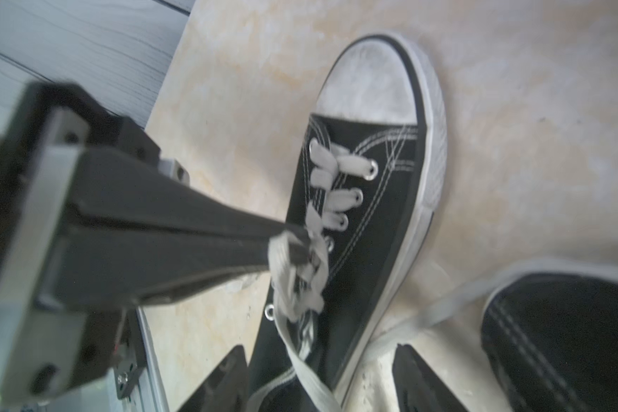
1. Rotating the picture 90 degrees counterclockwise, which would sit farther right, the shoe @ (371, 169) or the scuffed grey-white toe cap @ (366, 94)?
the shoe
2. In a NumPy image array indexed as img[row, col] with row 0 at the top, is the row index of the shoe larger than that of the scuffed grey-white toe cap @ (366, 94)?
yes
